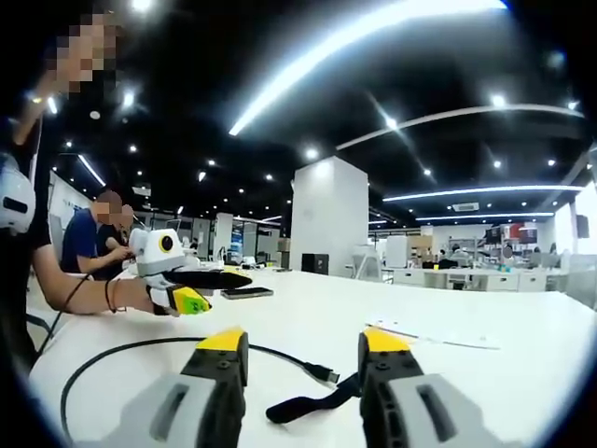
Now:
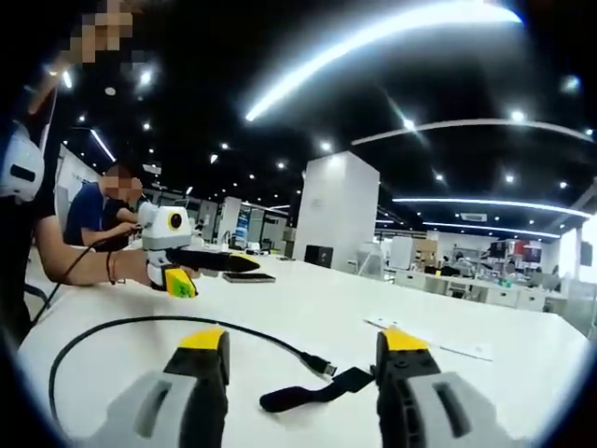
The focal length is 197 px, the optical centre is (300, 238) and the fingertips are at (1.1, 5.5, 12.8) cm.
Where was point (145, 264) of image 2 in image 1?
[146, 289]
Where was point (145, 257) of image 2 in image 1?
[144, 282]
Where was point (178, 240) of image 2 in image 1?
[172, 262]
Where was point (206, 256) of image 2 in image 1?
[201, 275]
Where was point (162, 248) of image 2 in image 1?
[158, 272]
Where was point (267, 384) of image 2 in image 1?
[273, 396]
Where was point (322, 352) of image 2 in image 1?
[322, 361]
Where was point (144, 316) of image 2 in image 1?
[148, 340]
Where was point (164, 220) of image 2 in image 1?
[155, 244]
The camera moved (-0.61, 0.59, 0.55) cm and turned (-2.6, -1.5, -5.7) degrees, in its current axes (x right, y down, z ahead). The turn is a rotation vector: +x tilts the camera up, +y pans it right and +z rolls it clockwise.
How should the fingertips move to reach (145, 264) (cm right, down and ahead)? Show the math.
Match in image 1: (146, 289)
Lens distortion: too large to triangulate
Estimated depth ~ 21.3 cm
Right of the camera ~ -21.8 cm
Down from the camera ~ 3.7 cm
From the fingertips = (right, down, depth) - fingertips = (-21.8, 3.7, 21.3) - (1.1, 5.5, 12.8) = (-22.9, -1.8, 8.5) cm
Would the fingertips close on that exact spot? no
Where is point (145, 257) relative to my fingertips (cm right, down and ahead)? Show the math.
Match in image 1: (144, 282)
Lens distortion: too large to triangulate
Estimated depth ~ 21.4 cm
Right of the camera ~ -22.0 cm
Down from the camera ~ 2.7 cm
From the fingertips = (right, down, depth) - fingertips = (-22.0, 2.7, 21.4) - (1.1, 5.5, 12.8) = (-23.1, -2.8, 8.6) cm
Would the fingertips close on that exact spot? no
